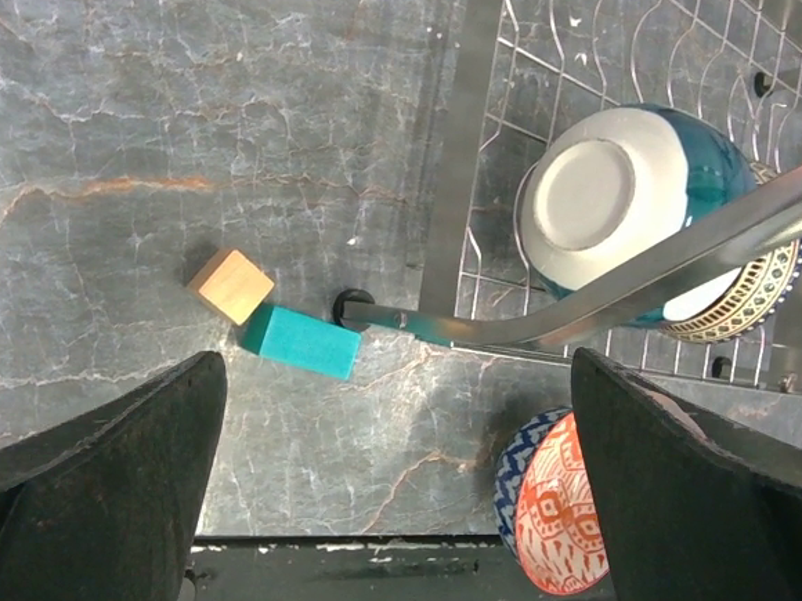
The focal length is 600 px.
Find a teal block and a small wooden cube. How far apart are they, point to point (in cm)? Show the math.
Teal block: at (297, 340), depth ≈ 28.4 cm
Small wooden cube: at (231, 285), depth ≈ 26.4 cm
Gap across the image ≈ 3.7 cm
Depth gap = 28.4 - 26.4 = 2.0 cm
Total distance = √(gap across the image² + depth gap²) = √(3.7² + 2.0²) = 4.2 cm
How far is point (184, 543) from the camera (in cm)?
12.1
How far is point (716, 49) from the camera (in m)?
0.50
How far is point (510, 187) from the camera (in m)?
0.38
